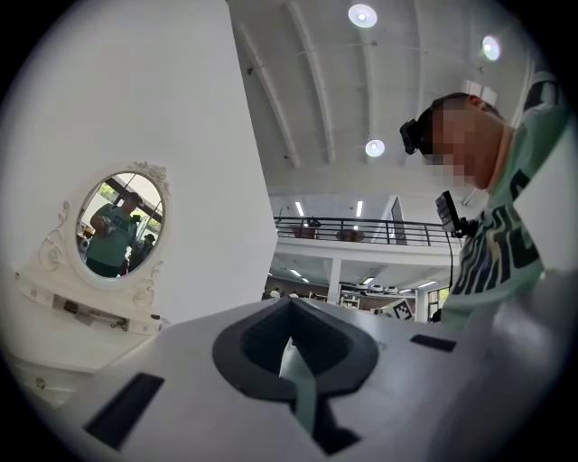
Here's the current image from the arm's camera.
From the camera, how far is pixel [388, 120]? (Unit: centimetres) approximately 295.9 centimetres
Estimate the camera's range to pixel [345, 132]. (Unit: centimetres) approximately 385.3 centimetres
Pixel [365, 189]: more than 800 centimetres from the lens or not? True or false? false
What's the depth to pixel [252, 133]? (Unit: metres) approximately 1.350 metres
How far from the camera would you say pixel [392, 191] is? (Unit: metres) approximately 4.136 metres
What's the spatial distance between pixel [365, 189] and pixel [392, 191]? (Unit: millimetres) approximately 1006 millimetres
